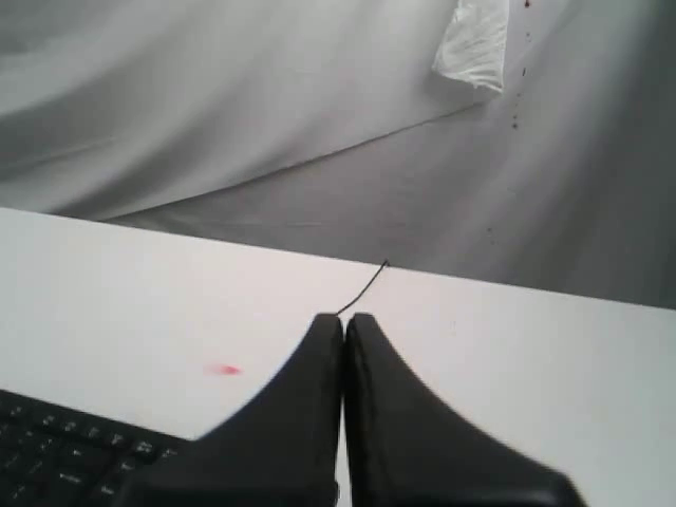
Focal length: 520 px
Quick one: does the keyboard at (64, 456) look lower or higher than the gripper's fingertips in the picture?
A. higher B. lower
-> B.
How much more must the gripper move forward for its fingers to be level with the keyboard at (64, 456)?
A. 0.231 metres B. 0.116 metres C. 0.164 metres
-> C.
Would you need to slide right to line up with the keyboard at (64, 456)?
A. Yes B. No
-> B.
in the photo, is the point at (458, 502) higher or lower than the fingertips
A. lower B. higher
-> A.
